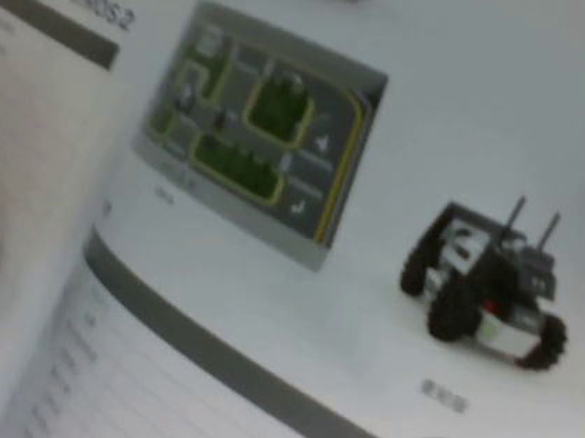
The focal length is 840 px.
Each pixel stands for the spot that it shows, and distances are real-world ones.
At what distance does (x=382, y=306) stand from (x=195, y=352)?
0.171 feet

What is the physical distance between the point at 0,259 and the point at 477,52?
169mm

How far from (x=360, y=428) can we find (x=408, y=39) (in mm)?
85

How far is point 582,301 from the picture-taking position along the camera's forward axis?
163 millimetres

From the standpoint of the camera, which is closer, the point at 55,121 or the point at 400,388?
the point at 400,388

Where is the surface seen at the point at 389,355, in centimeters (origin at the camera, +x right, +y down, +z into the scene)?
(2.1, 2.9, 17.7)

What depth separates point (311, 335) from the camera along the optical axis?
0.620 ft

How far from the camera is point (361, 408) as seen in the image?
181 mm

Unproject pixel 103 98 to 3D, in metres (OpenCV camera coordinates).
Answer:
(-0.056, -0.036, 0.259)

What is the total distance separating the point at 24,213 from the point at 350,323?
133 millimetres

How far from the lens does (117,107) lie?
256 millimetres

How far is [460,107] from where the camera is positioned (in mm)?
176

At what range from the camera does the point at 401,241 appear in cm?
17.8

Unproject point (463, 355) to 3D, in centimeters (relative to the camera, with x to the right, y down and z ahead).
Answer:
(3.5, 2.8, 17.1)

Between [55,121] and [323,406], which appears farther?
[55,121]

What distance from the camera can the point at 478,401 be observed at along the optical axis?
6.66 inches

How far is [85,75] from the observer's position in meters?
0.264

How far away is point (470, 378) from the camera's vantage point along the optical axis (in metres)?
0.170

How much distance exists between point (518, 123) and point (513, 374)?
5.1 cm

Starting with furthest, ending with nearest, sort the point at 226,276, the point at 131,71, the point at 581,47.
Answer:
the point at 131,71 > the point at 226,276 > the point at 581,47

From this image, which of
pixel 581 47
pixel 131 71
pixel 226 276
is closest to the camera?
pixel 581 47

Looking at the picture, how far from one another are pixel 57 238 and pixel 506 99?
0.488 feet

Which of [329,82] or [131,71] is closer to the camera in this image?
[329,82]
